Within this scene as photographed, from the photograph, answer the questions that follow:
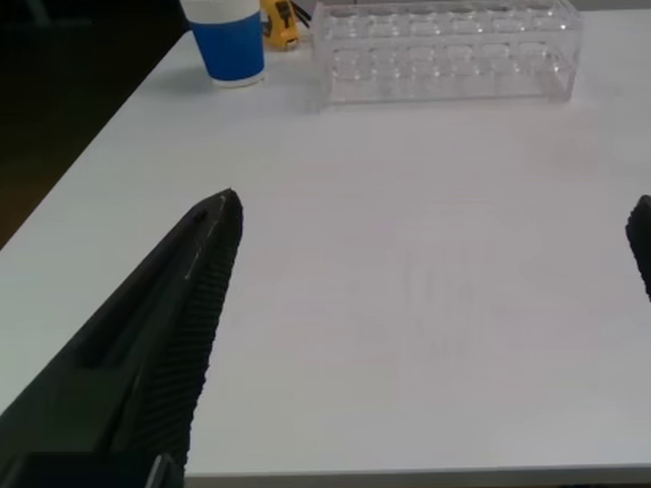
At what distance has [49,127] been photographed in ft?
7.23

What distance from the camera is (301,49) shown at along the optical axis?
593 mm

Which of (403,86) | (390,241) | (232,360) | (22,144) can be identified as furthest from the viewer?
(22,144)

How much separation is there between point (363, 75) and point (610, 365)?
327mm

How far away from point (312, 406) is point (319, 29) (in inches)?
13.42

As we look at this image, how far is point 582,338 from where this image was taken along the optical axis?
259mm

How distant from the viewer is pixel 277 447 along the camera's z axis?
24.0 centimetres

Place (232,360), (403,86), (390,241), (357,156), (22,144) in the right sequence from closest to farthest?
1. (232,360)
2. (390,241)
3. (357,156)
4. (403,86)
5. (22,144)

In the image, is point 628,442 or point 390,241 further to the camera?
point 390,241

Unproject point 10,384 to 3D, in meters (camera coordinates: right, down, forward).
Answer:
(-0.163, 0.073, 0.289)

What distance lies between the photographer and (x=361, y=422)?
24.3 centimetres

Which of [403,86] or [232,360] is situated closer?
[232,360]

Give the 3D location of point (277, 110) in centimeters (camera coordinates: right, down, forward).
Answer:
(-4.3, -12.7, 49.0)

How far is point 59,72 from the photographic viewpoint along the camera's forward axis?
261.3 centimetres

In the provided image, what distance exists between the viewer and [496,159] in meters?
0.39

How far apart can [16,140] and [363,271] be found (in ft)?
7.37

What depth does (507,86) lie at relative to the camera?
1.504 feet

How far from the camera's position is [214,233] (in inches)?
4.03

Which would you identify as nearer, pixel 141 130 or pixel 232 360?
pixel 232 360

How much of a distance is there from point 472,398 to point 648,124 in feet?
1.04

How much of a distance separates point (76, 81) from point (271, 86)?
7.698ft

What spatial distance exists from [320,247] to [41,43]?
3.20 m

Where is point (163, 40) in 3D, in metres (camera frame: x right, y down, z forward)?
(-0.851, -1.087, 2.808)
